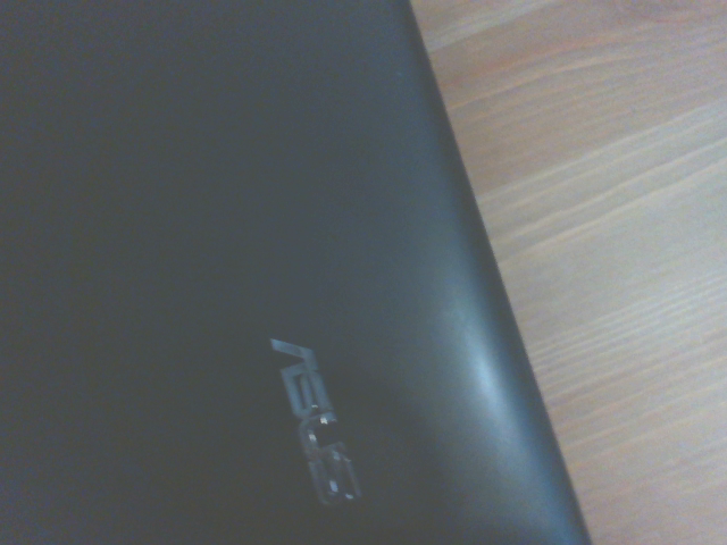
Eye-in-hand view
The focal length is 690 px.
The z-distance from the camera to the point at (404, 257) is 0.165 m.
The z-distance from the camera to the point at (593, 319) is 0.214 m.
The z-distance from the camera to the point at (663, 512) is 0.210 m.
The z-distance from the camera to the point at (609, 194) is 0.217 m.
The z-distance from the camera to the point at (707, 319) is 0.214 m.
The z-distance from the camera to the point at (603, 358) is 0.213 m.
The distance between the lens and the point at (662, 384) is 0.212 m.
